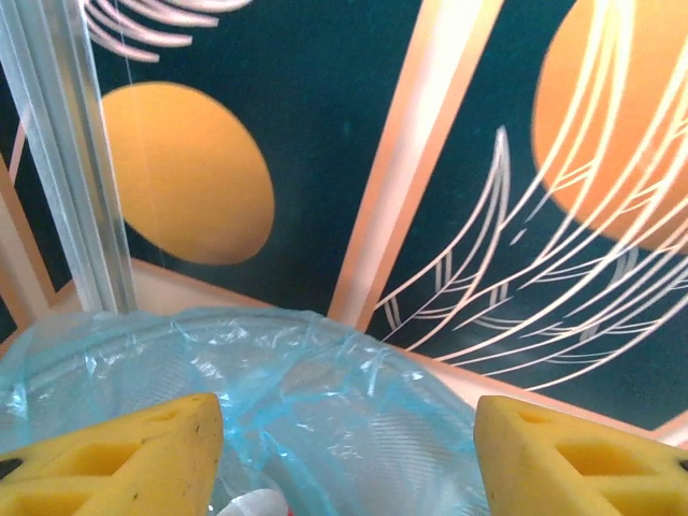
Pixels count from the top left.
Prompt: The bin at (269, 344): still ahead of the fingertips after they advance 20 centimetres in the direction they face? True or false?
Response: False

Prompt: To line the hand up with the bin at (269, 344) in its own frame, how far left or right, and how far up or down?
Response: Left 4.1 centimetres and down 6.8 centimetres

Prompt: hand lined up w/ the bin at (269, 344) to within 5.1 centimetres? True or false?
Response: False

